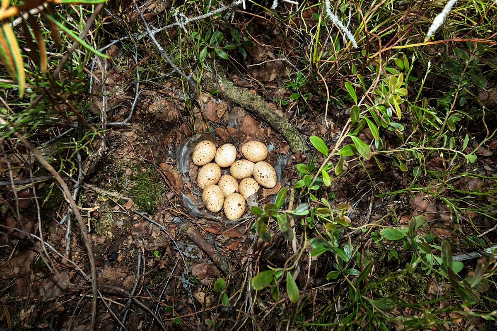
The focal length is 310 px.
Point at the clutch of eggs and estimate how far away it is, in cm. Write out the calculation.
Location: (238, 171)
Edges: (196, 182), (272, 167)
Span in pixels = sqrt((272 - 196)^2 + (182 - 167)^2) = 77 px
True span: about 14.1 cm
Distance = focal length * true span / span in pixels = 310 * 14.1 / 77 = 56.8 cm
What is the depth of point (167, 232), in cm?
47.0
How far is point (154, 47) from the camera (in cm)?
48.6
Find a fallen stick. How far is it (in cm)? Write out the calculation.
Location: (261, 112)
Edges: (206, 74), (306, 146)
Span in pixels = sqrt((306 - 206)^2 + (146 - 74)^2) = 123 px
True span: about 22.0 cm
Distance = focal length * true span / span in pixels = 310 * 22.0 / 123 = 55.4 cm
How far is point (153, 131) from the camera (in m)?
0.53
